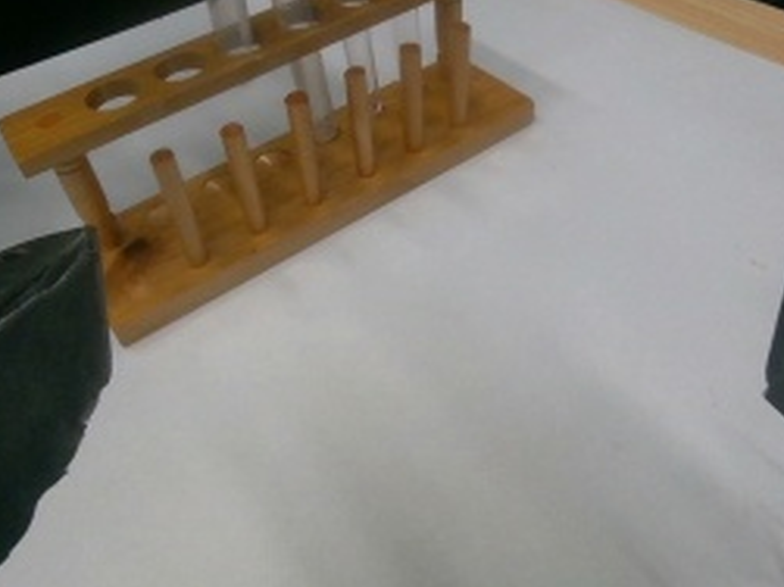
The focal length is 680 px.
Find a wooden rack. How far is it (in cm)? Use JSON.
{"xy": [229, 220], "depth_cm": 31.9}
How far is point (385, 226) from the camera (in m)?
0.328
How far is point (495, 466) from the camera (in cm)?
23.7
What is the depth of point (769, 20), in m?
0.468
